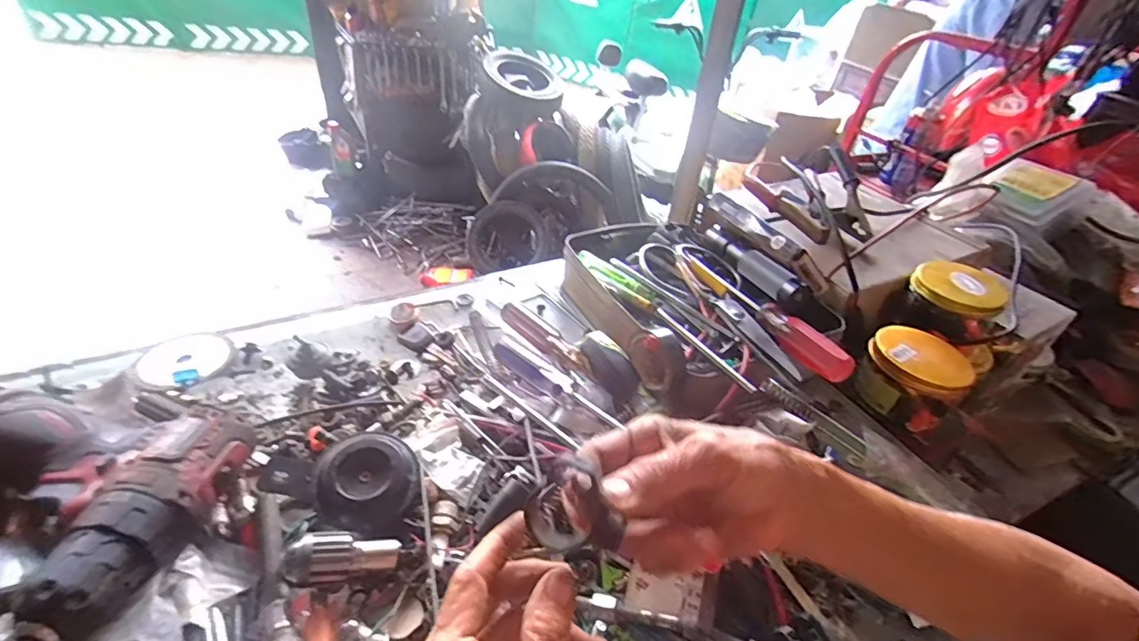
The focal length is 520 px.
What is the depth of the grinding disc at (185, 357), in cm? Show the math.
Opposite edges: (136, 378), (233, 343)
Physical span: about 9.0 cm
Span in pixels = sqrt((233 - 136)^2 + (378 - 343)^2) = 103 px
Distance from the camera = focal length * physical span / span in pixels = 520 * 9.0 / 103 = 45.4 cm
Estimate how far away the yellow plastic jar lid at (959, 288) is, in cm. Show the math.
Opposite edges: (913, 271), (1007, 304)
Physical span: about 10.5 cm
Span in pixels = sqrt((1007 - 913)^2 + (304 - 271)^2) = 100 px
Distance from the camera = focal length * physical span / span in pixels = 520 * 10.5 / 100 = 54.6 cm
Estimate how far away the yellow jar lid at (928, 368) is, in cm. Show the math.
Opposite edges: (872, 337), (972, 387)
Physical span: about 10.4 cm
Span in pixels = sqrt((972 - 872)^2 + (387 - 337)^2) = 112 px
Distance from the camera = focal length * physical span / span in pixels = 520 * 10.4 / 112 = 48.3 cm
